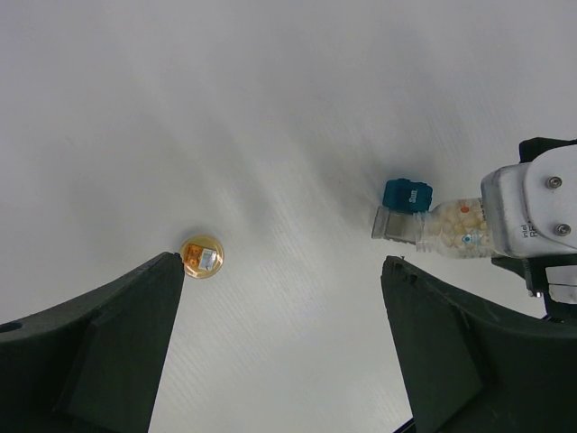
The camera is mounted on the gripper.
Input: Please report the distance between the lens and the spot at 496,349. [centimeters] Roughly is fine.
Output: roughly 7cm
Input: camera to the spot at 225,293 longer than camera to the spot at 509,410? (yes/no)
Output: yes
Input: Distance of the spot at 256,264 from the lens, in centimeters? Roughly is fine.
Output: roughly 32cm
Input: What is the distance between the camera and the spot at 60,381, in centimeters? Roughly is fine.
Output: roughly 7cm
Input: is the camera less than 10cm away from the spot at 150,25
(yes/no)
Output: no
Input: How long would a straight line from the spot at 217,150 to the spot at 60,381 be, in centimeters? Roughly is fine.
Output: roughly 26cm
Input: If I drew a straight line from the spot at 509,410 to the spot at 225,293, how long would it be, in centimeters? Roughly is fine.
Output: roughly 27cm
